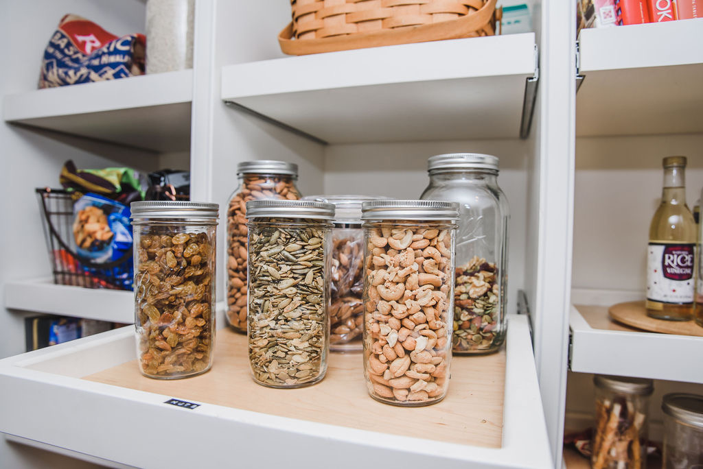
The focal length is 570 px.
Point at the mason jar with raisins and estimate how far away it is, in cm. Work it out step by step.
Location: (174, 286)
Edges: (174, 202), (175, 378)
Size in pixels = √((175 - 174)² + (378 - 202)²) = 176 px
Actual size ≈ 17.2 cm
Distance = focal length · actual size / size in pixels = 570 · 17.2 / 176 = 55.7 cm
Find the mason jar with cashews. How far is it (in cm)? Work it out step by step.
Location: (408, 299)
Edges: (406, 405), (409, 200)
Size in pixels = √((409 - 406)² + (405 - 200)²) = 205 px
Actual size ≈ 18.1 cm
Distance = focal length · actual size / size in pixels = 570 · 18.1 / 205 = 50.3 cm
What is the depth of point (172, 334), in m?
0.55
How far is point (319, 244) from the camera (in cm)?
53.9
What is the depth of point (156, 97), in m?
0.79
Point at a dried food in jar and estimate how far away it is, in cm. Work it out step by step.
Location: (287, 302)
Edges: (287, 220), (287, 387)
Size in pixels = 387 - 220 = 167 px
Actual size ≈ 15.7 cm
Distance = focal length · actual size / size in pixels = 570 · 15.7 / 167 = 53.6 cm
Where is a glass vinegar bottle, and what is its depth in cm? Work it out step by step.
Location: (671, 249)
Edges: (669, 319), (674, 156)
Size in pixels = √((674 - 669)² + (319 - 156)²) = 163 px
Actual size ≈ 20.7 cm
Distance = focal length · actual size / size in pixels = 570 · 20.7 / 163 = 72.4 cm
